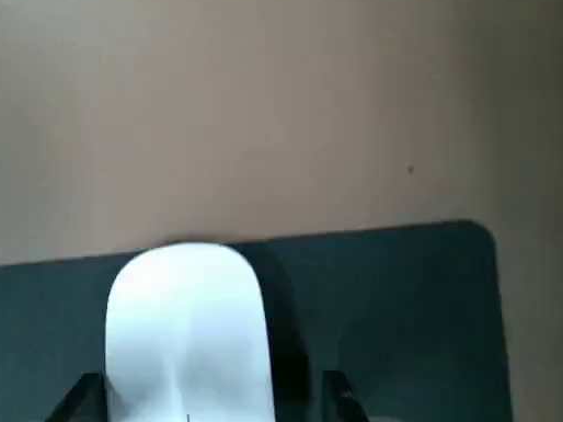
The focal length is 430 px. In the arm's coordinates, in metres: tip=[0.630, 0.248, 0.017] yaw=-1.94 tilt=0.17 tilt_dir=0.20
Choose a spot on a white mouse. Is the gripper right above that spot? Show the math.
White mouse: pixel (190, 352)
Spot straight below the gripper: (217, 380)
Error right in the image ~ -0.007 m
Error up in the image ~ 0.013 m
Image right, in the arm's axes = (cos(yaw), sin(yaw)) = (cos(-1.94), sin(-1.94)) = (-0.361, -0.933)
Image up, in the arm's axes = (-sin(yaw), cos(yaw)) = (0.933, -0.361)
Move = error right * image right + error up * image up = -0.007 * (-0.361, -0.933) + 0.013 * (0.933, -0.361) = (0.015, 0.002) m
Target = tip + move = (0.630, 0.248) + (0.015, 0.002) = (0.645, 0.250) m
Distance to move = sqrt(0.015**2 + 0.002**2) = 0.015 m
Lined up (within 0.02 m)? 0.015 < 0.02, so yes
